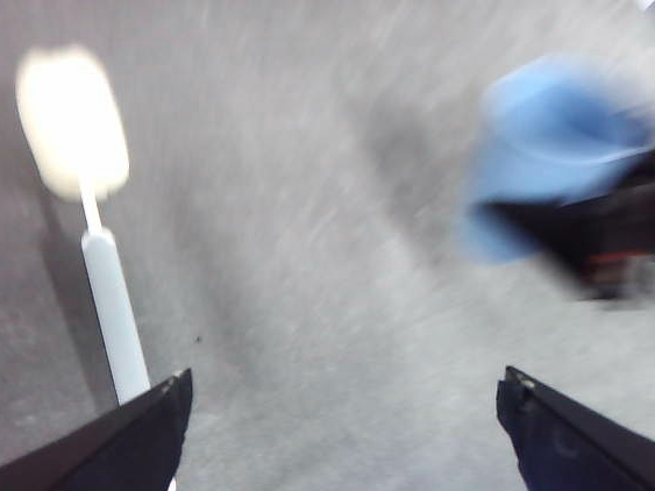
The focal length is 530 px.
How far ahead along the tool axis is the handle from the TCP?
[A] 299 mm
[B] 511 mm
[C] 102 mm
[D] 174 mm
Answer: [D]
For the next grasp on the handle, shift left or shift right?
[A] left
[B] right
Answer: [A]
